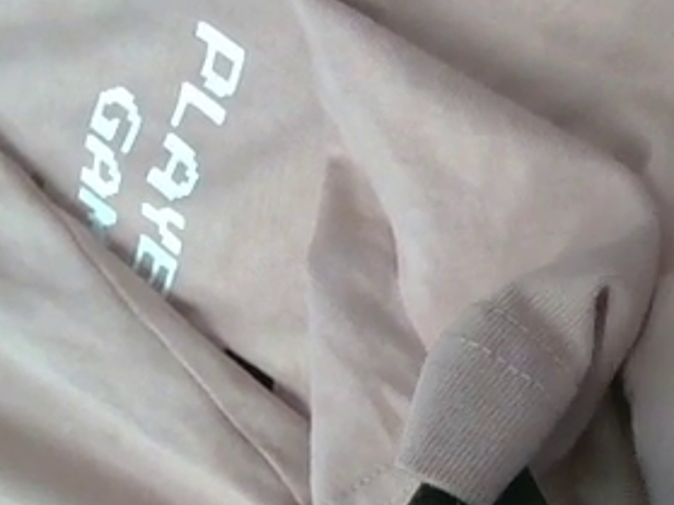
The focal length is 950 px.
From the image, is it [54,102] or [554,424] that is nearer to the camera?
[554,424]

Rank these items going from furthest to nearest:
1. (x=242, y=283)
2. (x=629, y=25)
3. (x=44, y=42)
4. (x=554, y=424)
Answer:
(x=44, y=42) → (x=242, y=283) → (x=629, y=25) → (x=554, y=424)

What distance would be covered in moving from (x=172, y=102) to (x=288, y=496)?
3.50 inches

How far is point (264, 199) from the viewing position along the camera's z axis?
203 millimetres

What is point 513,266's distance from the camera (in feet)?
0.517

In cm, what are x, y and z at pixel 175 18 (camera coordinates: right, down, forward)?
(-3.3, -4.8, 21.3)

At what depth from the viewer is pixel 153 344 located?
224 millimetres

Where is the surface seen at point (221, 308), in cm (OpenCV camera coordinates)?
(-2.5, 1.3, 22.1)

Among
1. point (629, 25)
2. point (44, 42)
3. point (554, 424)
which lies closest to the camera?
point (554, 424)

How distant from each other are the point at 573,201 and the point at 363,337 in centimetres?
4.9

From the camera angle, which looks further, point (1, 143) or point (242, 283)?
point (1, 143)

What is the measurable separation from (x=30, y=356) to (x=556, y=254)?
14.7 centimetres

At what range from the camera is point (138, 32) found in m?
0.220

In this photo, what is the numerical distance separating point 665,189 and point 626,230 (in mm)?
10

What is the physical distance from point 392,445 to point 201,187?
7.6 cm

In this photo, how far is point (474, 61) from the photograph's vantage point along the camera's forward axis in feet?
0.558

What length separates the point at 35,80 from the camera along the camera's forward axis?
0.240m

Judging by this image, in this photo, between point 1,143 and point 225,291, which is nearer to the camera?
point 225,291

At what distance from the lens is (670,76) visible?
14.9 centimetres

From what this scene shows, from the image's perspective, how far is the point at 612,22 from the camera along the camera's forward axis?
6.05 inches

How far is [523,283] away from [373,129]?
0.048m

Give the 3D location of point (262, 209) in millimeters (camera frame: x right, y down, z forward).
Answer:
(-15, -9, 204)

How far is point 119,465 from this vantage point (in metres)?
0.245
